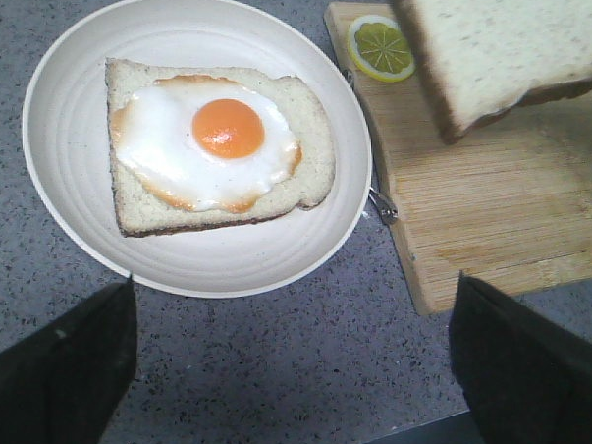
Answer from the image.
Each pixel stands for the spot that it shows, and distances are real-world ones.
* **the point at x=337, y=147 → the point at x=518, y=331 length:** 24.4 cm.
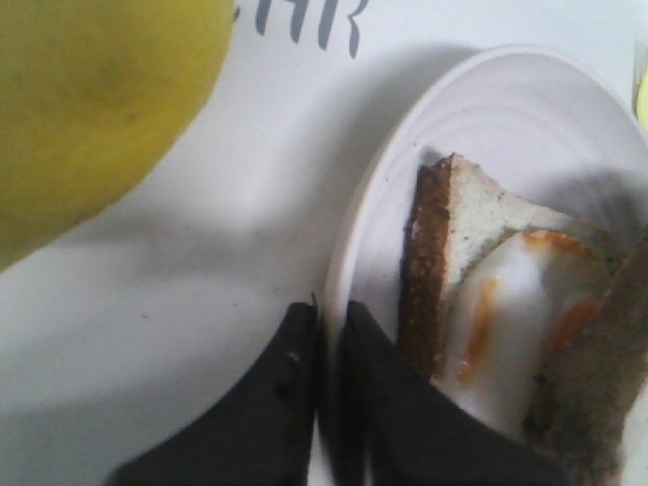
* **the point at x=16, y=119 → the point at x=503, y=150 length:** 16.8 cm.
